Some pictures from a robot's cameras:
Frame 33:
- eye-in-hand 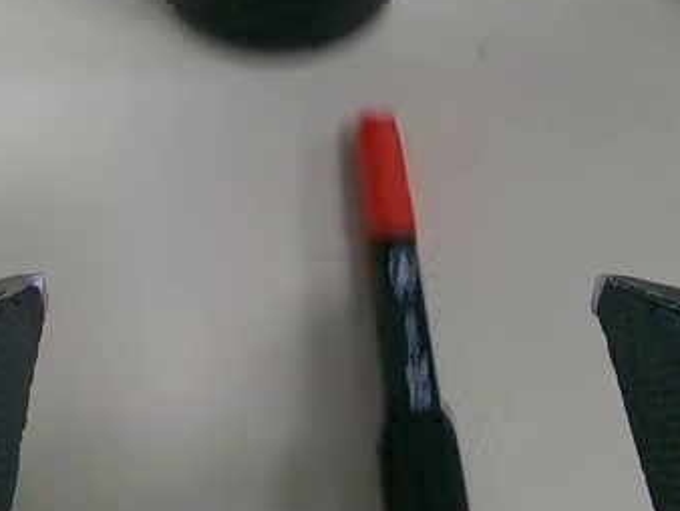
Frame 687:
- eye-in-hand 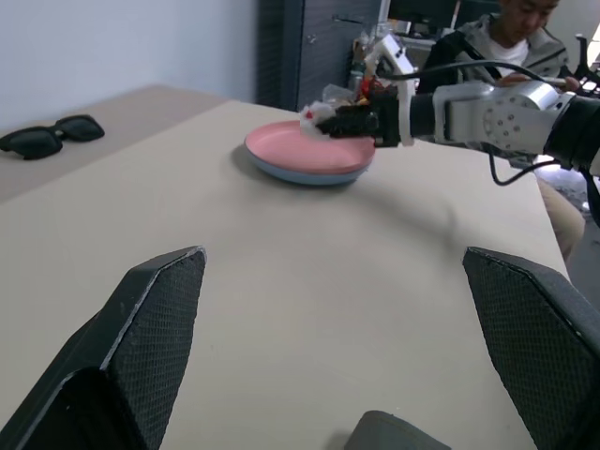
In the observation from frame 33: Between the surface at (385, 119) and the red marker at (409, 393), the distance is 6.4 cm.
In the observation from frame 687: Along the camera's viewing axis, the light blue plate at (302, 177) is 46.4 cm out.
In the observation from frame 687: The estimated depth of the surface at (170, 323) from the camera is 7.7 cm.
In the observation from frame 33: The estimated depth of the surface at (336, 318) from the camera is 15.9 cm.
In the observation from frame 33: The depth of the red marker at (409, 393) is 14.5 cm.
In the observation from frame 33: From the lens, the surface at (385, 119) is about 17.9 cm away.
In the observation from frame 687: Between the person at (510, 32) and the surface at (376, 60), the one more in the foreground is the surface at (376, 60).
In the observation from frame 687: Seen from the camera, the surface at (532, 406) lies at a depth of 7.1 cm.
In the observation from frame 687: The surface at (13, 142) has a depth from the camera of 47.3 cm.
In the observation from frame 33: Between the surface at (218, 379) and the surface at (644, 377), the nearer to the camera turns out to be the surface at (644, 377).
